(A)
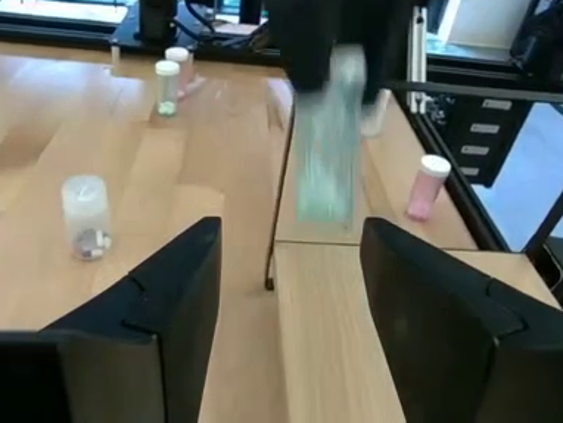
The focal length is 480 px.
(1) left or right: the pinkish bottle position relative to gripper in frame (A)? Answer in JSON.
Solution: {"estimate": "right"}
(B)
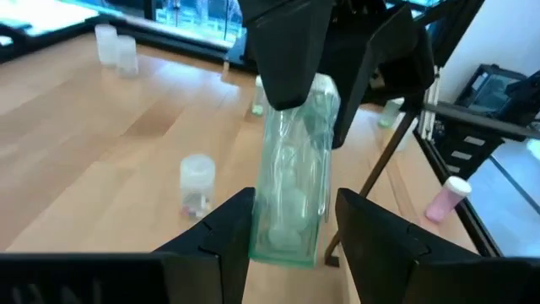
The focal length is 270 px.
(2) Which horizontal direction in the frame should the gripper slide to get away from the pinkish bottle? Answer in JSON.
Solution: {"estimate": "left"}
